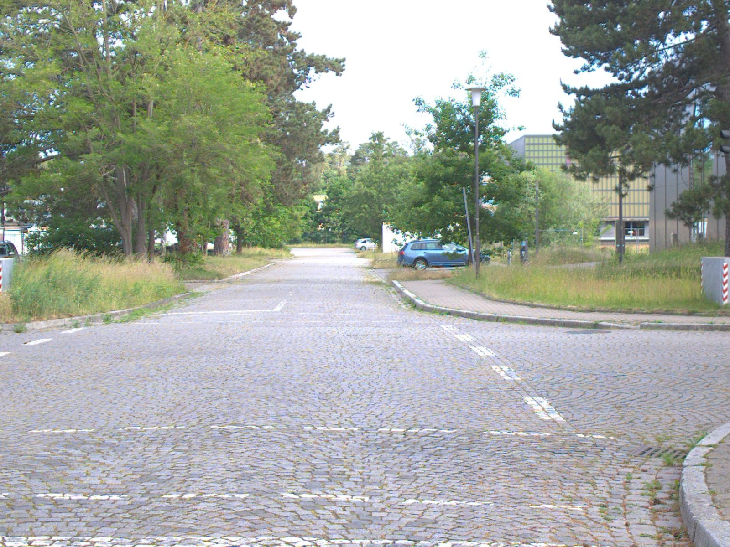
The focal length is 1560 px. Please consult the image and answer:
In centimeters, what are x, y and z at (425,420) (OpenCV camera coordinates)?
(49, 120, 1276)

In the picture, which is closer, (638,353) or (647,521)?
(647,521)

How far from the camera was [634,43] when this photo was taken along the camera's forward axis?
42.9 metres

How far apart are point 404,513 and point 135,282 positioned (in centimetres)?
2746

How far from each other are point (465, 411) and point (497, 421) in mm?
673

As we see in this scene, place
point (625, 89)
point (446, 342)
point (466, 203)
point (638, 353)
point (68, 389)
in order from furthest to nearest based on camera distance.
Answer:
1. point (466, 203)
2. point (625, 89)
3. point (446, 342)
4. point (638, 353)
5. point (68, 389)

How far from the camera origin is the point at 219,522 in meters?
8.44

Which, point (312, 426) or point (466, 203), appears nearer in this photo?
point (312, 426)

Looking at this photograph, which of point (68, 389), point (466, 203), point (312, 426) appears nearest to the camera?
point (312, 426)

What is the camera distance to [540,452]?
11.3 m

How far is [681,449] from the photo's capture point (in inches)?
465

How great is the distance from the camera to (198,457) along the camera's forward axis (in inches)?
425

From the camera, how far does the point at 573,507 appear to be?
921 cm

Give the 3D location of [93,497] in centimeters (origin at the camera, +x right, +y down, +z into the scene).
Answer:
(-159, 130, 914)

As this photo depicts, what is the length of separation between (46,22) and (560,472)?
53.6 metres

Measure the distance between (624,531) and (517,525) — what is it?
59 cm

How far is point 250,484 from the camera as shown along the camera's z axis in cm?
954

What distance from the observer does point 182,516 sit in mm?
8515

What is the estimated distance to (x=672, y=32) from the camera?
139ft

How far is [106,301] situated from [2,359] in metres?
10.7

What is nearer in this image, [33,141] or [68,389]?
[68,389]

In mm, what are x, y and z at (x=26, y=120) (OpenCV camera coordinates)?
(-13718, -6158, 63281)

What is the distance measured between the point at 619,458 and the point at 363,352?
8.78m
